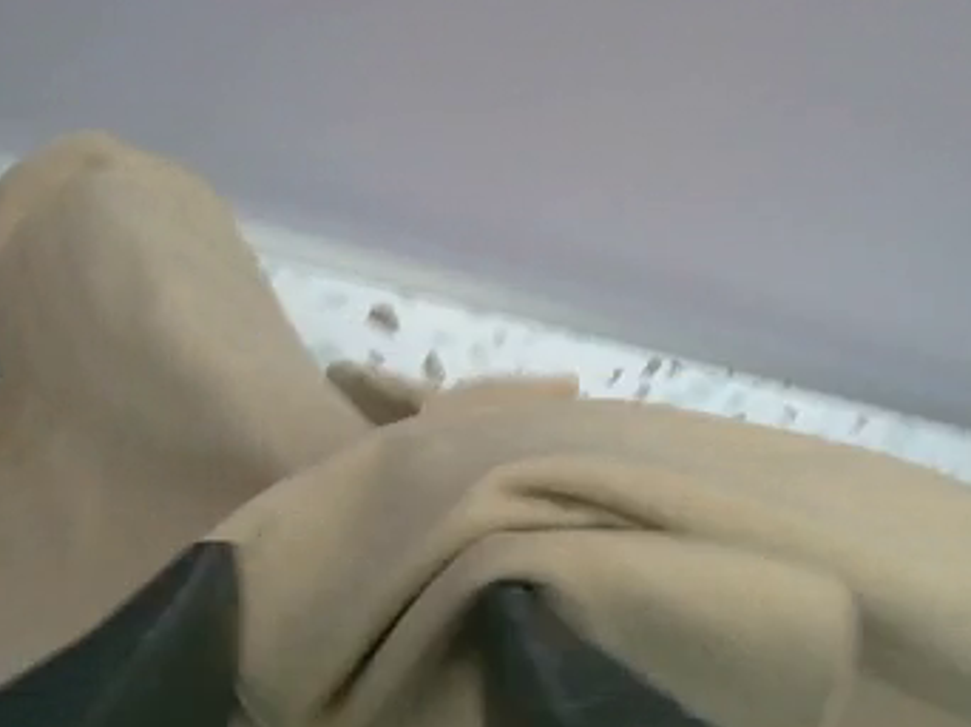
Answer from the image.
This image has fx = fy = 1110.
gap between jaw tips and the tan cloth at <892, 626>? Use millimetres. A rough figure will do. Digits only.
71
